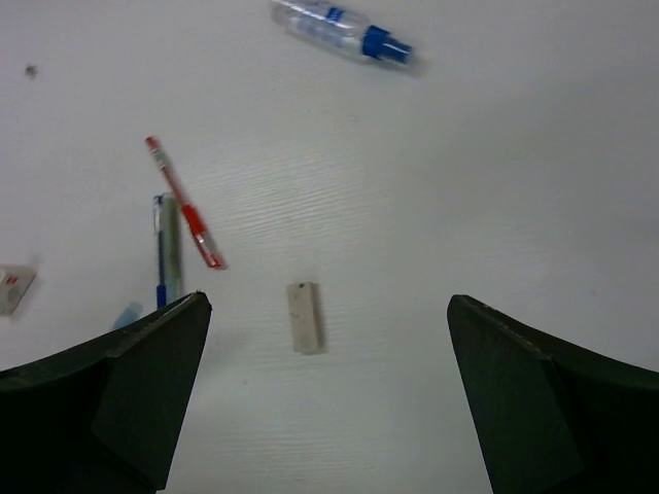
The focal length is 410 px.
Input: Is the blue pen at (x=161, y=292) left or right of the robot hand?
Output: left
Input: Report the depth value at the small bottle at (x=316, y=21). [centimetres] Number only.
Output: 32.5
Input: What forward advance puts the fingertips level with the blue pen at (x=161, y=292) in centimetres? Number only.
Output: 12.2
Input: Distance of the red pen at (x=202, y=237) from the gripper fingertips in centimetres? Number only.
Output: 23.6
Input: Left/right offset of the small bottle at (x=316, y=21) with respect to the end effector in centimetres?
Output: left 1.0
